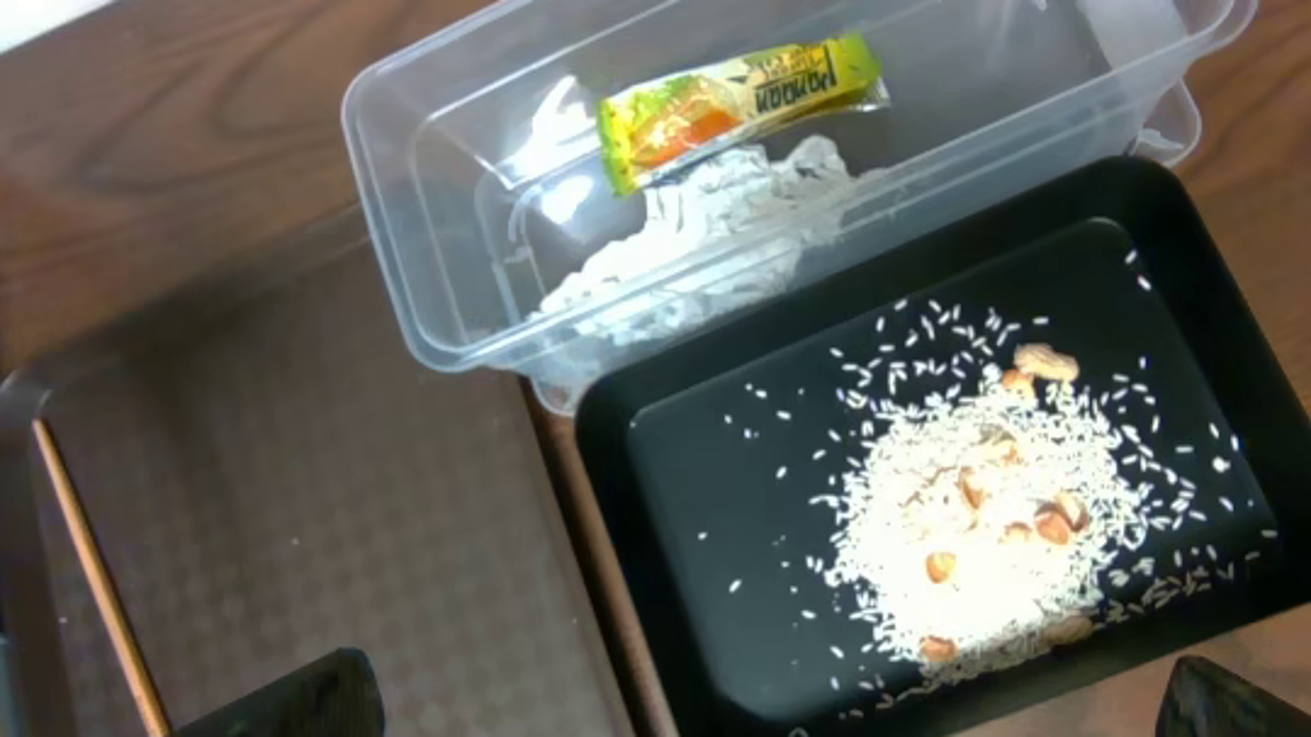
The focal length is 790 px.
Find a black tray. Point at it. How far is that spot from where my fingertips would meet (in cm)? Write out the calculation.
Where the fingertips would meet: at (757, 724), depth: about 9.5 cm
Black tray: at (1093, 256), depth: about 35.4 cm
Forward = object depth - fingertip depth = 35.4 - 9.5 = 25.9 cm
Right of the fingertips: about 15.1 cm
Down from the fingertips: about -11.5 cm
Straight-line distance = sqrt(forward^2 + right^2 + down^2) = sqrt(25.9^2 + 15.1^2 + (-11.5)^2) = 32.1 cm
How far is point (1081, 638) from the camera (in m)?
0.331
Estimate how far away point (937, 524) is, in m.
0.346
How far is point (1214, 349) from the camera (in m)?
0.330
